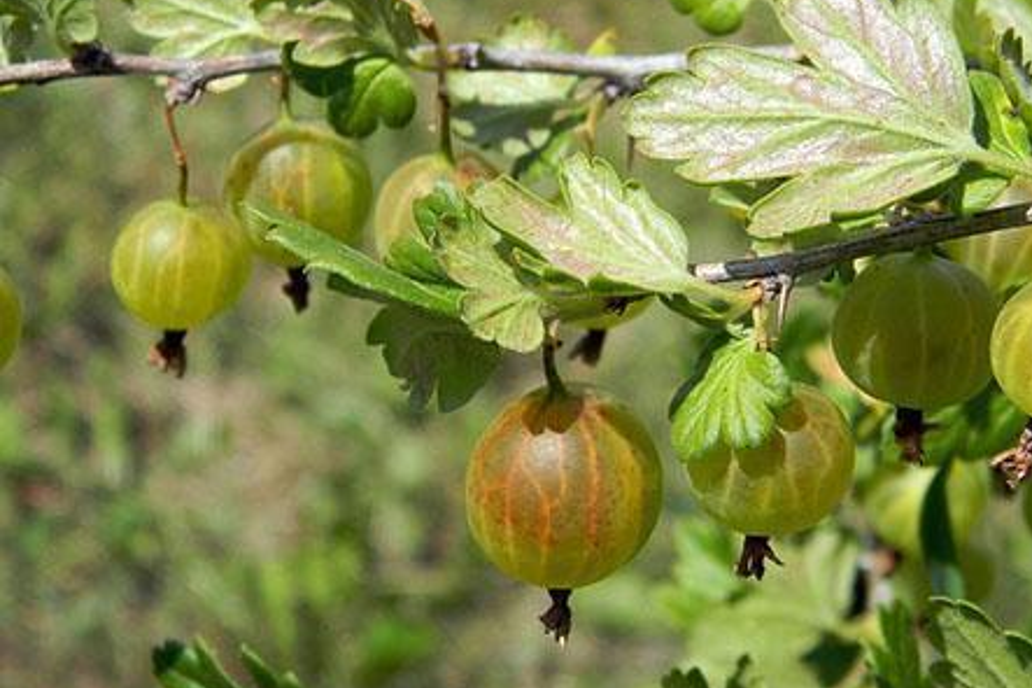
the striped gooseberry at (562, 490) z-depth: 248 millimeters
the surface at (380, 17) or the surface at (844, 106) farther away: The surface at (380, 17)
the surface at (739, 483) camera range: 249 millimeters
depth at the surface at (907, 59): 248 millimeters
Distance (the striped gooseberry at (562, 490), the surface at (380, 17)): 62 millimeters
